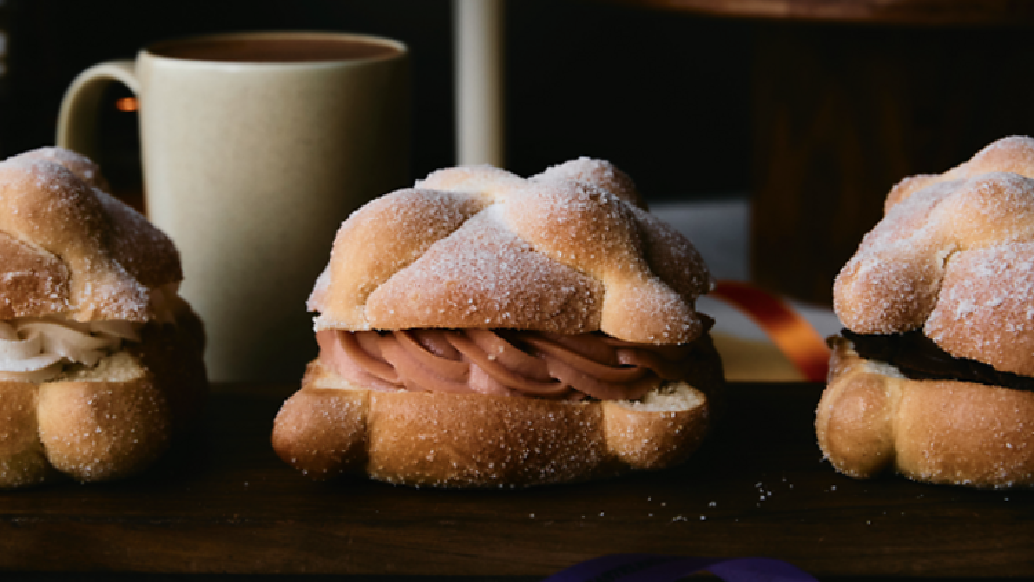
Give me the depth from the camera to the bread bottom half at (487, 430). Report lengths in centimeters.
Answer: approx. 41.2 cm
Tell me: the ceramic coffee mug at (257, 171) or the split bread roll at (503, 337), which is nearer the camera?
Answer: the split bread roll
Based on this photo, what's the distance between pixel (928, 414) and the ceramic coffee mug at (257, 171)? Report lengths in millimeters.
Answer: approx. 206 mm
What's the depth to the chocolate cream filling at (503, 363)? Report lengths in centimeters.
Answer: approx. 41.4 cm
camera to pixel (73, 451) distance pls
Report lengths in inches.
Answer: approx. 16.2 in
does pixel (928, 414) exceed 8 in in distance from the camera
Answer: yes
